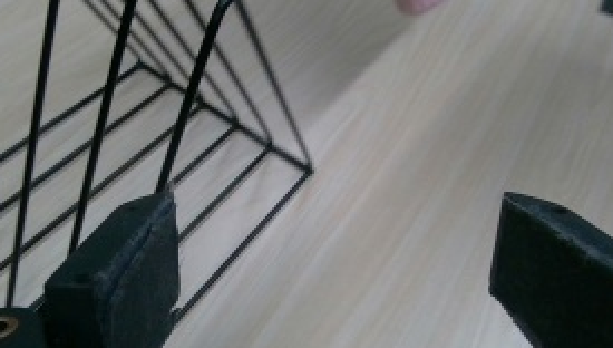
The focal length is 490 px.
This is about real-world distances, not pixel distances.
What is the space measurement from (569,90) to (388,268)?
260 millimetres

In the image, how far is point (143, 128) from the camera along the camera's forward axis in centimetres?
33.6

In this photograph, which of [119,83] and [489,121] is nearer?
[119,83]

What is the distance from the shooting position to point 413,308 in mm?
285

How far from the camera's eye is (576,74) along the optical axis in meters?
0.45

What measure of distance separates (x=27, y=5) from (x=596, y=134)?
0.48 meters

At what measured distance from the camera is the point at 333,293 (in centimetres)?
28.3

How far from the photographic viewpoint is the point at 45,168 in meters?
0.30

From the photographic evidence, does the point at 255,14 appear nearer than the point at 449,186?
No

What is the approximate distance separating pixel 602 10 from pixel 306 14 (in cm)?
32.4

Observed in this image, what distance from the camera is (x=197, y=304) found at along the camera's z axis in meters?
0.27

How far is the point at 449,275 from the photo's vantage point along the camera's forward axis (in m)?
0.30

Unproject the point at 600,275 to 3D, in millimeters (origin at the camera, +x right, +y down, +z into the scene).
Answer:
(43, 15, 70)

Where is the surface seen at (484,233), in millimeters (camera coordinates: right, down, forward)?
(120, 40, 327)

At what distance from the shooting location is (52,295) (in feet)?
0.21

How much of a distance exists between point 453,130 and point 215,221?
199 millimetres

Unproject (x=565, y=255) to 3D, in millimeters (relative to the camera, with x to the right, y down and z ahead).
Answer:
(41, 13, 77)

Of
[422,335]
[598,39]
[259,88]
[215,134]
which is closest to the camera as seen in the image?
[422,335]

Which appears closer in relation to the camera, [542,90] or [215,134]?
[215,134]

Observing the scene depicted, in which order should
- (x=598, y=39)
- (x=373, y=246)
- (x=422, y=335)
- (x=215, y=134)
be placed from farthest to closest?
(x=598, y=39) > (x=215, y=134) > (x=373, y=246) > (x=422, y=335)

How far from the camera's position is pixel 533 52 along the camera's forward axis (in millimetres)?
458

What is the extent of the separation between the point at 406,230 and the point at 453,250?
3.2 centimetres

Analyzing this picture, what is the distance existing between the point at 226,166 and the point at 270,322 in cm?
11.2
